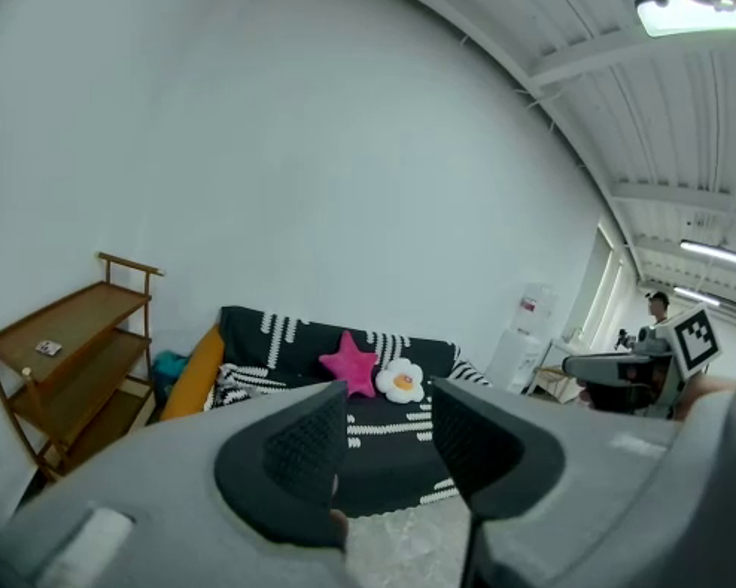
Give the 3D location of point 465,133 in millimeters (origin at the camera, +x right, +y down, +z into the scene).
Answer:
(630, -1077, 1196)

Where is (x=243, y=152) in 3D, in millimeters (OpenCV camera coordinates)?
(-614, -652, 905)

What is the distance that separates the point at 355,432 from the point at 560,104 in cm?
287.8

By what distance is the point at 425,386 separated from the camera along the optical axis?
4.807 feet

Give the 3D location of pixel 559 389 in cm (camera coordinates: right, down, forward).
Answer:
(197.5, 107.9, 182.6)

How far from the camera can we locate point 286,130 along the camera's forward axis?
92.8 cm

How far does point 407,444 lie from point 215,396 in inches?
34.44

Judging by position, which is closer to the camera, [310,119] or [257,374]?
[310,119]

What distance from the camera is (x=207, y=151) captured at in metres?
0.847

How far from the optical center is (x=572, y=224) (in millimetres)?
1875

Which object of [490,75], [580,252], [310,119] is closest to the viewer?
[310,119]

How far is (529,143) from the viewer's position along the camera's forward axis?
1.379m

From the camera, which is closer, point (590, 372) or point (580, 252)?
point (590, 372)

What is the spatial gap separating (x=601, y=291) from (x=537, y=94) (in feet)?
12.226

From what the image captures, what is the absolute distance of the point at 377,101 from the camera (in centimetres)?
99.5

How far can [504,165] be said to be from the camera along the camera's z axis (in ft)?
4.487

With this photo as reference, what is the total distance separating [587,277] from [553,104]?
8.433ft

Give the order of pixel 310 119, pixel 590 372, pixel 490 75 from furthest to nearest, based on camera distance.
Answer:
pixel 490 75, pixel 310 119, pixel 590 372

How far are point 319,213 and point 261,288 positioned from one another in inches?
19.10

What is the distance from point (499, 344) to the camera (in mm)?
1913

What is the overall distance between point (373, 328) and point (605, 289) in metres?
4.680

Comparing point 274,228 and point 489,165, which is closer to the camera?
point 274,228

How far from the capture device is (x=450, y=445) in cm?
9.0
